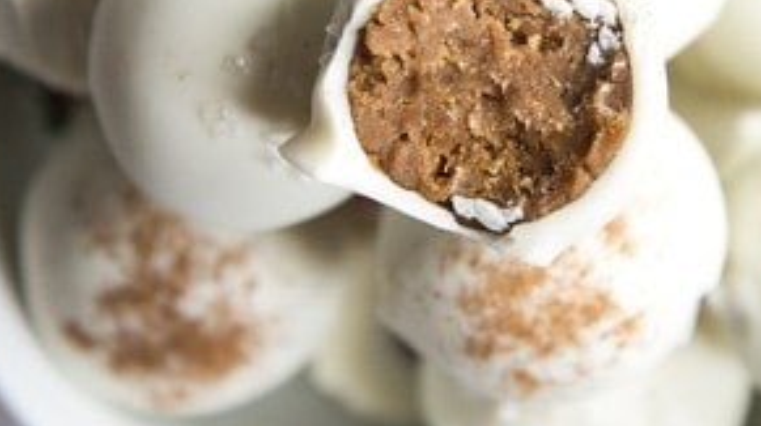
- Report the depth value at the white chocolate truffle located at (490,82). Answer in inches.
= 9.7
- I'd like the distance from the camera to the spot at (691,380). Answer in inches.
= 12.0
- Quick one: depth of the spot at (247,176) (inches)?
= 10.6
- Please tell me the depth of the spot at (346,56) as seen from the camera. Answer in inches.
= 9.5
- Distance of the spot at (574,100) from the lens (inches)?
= 9.6
